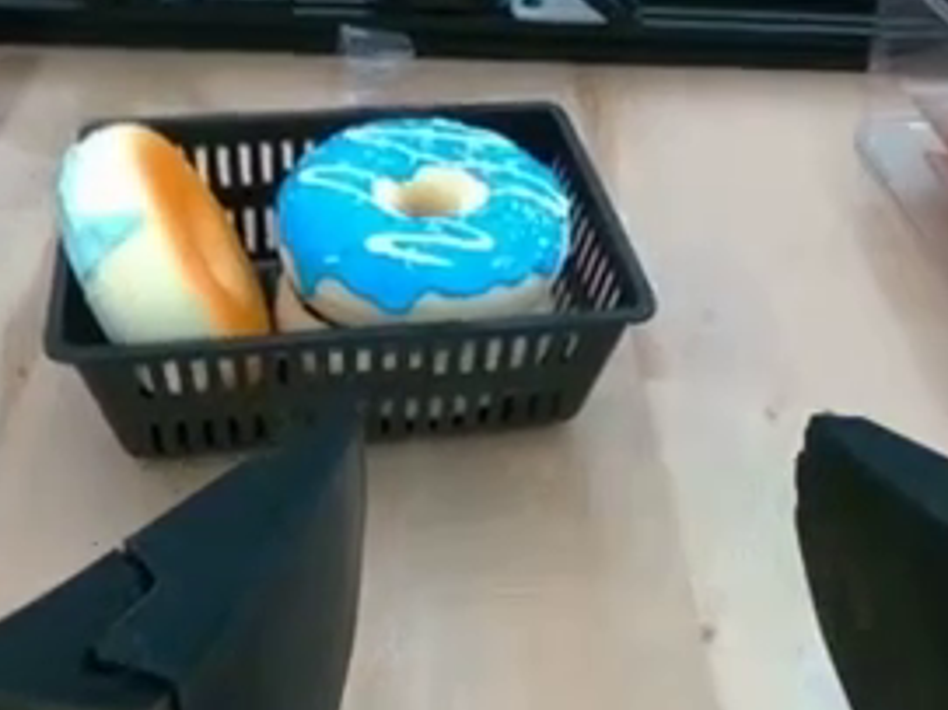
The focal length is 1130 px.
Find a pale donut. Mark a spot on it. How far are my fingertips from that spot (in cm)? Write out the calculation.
Where the fingertips would meet: at (578, 449), depth: about 10.9 cm
Pale donut: at (155, 236), depth: about 29.0 cm
Forward = object depth - fingertip depth = 29.0 - 10.9 = 18.1 cm
Right of the fingertips: about -9.1 cm
Down from the fingertips: about -2.4 cm
Total distance = sqrt(forward^2 + right^2 + down^2) = sqrt(18.1^2 + (-9.1)^2 + (-2.4)^2) = 20.4 cm
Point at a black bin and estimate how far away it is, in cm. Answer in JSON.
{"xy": [390, 365], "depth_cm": 29.0}
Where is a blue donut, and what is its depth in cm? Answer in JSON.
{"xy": [418, 222], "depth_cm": 30.6}
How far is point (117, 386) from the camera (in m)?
0.27
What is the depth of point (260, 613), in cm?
7.1
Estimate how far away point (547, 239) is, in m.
0.31
